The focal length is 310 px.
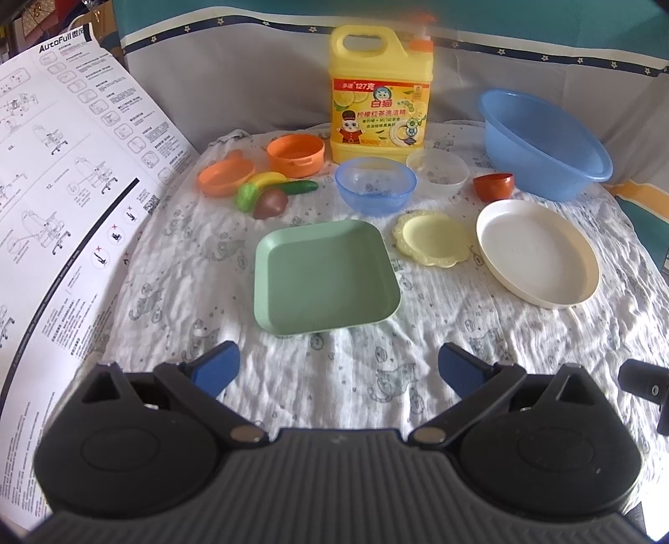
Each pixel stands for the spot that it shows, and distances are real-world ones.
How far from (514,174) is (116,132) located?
707mm

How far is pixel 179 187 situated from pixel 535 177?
586 millimetres

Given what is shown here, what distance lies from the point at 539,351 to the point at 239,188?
1.362ft

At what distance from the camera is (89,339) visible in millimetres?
299

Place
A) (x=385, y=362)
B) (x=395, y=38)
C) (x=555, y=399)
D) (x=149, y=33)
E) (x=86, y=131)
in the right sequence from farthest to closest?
(x=149, y=33) > (x=86, y=131) > (x=395, y=38) > (x=385, y=362) > (x=555, y=399)

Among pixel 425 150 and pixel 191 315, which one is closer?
pixel 191 315

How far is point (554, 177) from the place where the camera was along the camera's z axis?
1.227ft

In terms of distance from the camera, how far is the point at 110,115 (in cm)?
42.1

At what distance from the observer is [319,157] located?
452 mm

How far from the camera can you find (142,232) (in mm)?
404

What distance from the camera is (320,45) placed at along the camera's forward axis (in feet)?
1.540

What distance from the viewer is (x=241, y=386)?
253 mm

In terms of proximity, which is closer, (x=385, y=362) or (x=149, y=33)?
(x=385, y=362)

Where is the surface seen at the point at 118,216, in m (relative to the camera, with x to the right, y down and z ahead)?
(-0.344, -0.081, 0.397)

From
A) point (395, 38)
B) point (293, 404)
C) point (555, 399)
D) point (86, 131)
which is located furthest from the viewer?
point (86, 131)

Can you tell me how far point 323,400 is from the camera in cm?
24.3

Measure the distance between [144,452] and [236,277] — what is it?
0.983ft

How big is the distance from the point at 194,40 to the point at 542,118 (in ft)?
2.400

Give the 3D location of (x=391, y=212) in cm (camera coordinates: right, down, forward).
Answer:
(6.8, -7.0, 38.2)

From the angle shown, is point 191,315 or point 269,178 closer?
point 191,315

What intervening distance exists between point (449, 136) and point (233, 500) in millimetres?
603

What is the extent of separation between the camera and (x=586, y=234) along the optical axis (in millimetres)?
372

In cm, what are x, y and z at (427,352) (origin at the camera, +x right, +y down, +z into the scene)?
(8.3, 7.7, 27.0)
